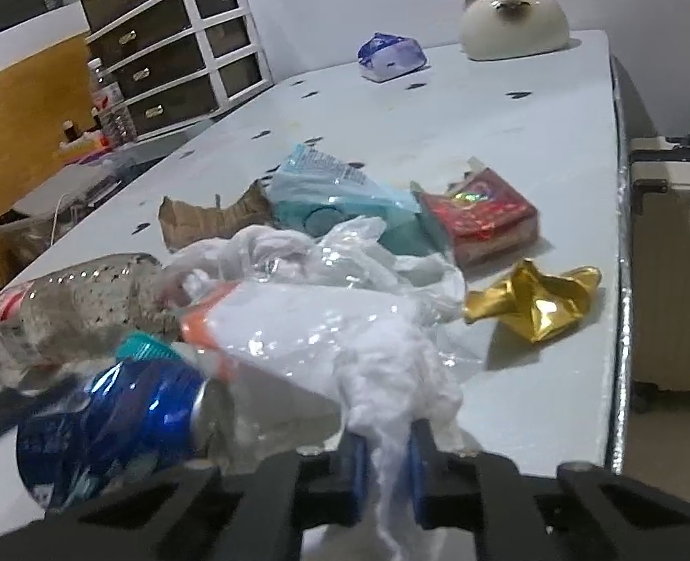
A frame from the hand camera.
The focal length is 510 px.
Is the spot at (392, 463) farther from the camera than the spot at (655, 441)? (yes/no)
no
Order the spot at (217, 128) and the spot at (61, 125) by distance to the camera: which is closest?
the spot at (217, 128)
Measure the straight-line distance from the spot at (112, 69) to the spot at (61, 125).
0.323 metres
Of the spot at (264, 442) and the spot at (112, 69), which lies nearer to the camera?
the spot at (264, 442)
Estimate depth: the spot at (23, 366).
0.355 metres
